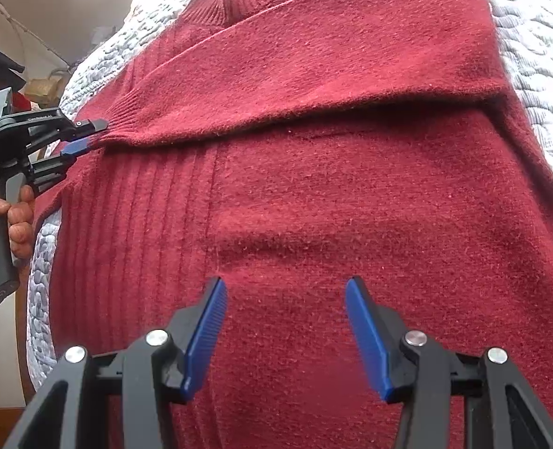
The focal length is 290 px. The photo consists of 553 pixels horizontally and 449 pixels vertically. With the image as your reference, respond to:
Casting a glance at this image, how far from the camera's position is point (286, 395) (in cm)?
15.7

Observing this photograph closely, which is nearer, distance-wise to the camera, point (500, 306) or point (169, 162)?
point (500, 306)

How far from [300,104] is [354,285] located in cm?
13.6

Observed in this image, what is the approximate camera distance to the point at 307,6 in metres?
0.211

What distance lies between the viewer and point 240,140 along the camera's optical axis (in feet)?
0.718

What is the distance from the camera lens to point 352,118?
179mm

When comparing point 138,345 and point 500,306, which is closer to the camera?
point 138,345

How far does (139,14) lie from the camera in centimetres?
36.8

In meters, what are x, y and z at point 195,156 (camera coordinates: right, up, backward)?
(-0.070, 0.058, -0.237)

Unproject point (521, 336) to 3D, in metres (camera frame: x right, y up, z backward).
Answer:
(0.134, -0.064, -0.107)

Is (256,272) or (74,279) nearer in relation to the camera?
(256,272)

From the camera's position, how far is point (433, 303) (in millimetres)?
134

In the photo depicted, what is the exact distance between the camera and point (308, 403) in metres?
0.151

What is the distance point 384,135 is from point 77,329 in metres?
0.336

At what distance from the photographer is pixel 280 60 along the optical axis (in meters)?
0.219

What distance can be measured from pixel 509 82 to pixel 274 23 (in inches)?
8.24

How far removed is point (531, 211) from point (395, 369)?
5.04 inches
